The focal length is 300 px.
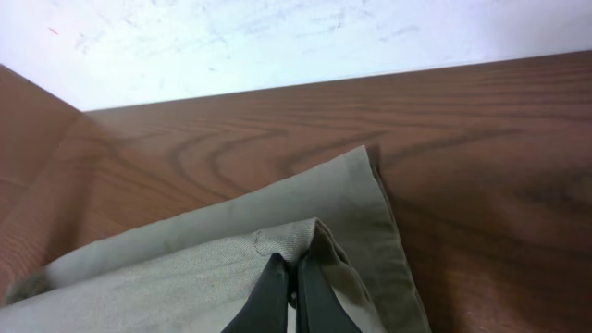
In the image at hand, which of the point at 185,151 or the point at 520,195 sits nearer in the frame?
the point at 520,195

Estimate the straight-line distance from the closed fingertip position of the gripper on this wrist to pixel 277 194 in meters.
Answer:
0.186

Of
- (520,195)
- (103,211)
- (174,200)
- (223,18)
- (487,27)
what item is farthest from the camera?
(103,211)

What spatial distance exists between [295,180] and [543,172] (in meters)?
0.179

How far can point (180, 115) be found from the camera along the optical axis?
0.467 m

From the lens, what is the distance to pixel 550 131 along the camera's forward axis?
189 mm

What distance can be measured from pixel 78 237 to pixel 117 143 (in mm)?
177

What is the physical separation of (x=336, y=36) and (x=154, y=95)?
1.229 ft

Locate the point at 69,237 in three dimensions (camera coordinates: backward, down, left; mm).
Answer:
(-466, 113, 351)

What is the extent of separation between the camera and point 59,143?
70.9cm

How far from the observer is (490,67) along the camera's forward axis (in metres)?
0.232

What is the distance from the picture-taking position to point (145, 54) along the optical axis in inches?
16.68

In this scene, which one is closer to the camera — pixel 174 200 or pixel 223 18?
pixel 223 18

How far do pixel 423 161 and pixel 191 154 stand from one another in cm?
28.8

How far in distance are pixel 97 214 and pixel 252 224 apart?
0.315 meters

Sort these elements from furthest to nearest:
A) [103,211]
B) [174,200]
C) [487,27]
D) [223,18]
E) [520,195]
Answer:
1. [103,211]
2. [174,200]
3. [223,18]
4. [487,27]
5. [520,195]

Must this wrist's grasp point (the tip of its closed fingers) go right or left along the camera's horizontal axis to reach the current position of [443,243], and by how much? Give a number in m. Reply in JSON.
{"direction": "right", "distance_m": 0.096}

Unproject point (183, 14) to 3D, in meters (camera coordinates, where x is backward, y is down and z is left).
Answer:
(-0.331, -0.168, 0.122)

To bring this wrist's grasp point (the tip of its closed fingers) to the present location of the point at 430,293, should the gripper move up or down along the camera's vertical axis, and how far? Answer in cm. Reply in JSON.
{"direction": "down", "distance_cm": 4.3}

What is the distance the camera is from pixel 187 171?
1.254 feet

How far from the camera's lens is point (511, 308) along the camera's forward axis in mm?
158

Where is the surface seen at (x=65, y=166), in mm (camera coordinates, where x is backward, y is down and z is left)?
(-634, 2, 486)

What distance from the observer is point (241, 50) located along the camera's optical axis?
0.342 metres

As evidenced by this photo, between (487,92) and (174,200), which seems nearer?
(487,92)

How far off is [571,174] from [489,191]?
4.2cm

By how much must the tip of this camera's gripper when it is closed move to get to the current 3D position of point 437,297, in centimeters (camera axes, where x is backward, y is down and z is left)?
(-8.3, 4.4, -8.7)

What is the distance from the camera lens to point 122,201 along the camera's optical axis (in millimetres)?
433
